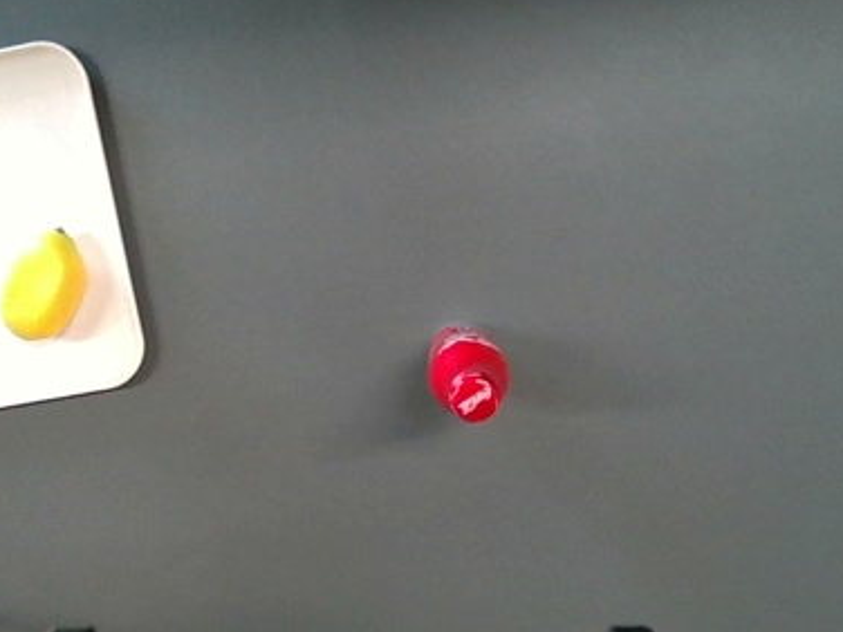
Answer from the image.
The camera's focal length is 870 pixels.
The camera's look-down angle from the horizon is 86°.
